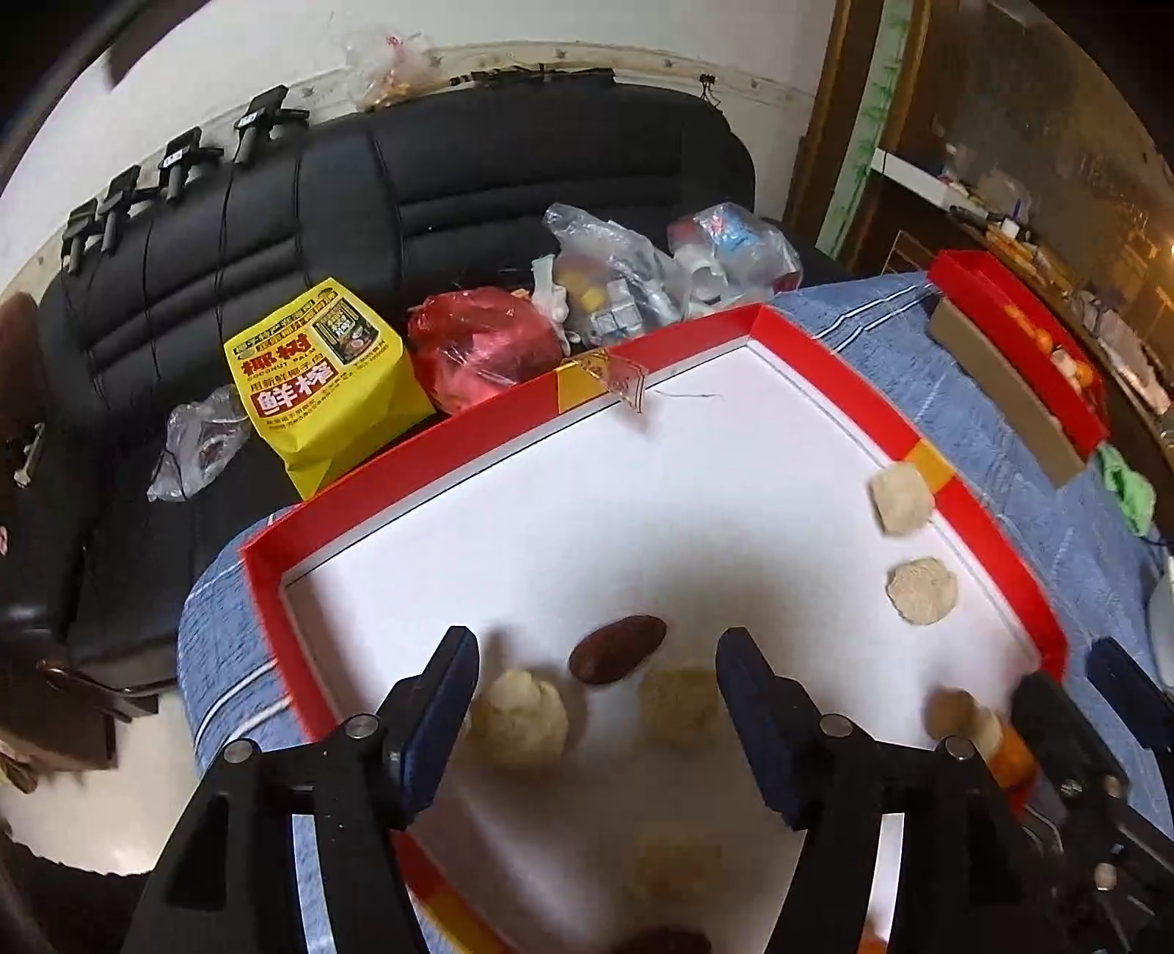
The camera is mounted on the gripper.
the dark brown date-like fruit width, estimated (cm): 1.7
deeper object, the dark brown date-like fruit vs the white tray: white tray
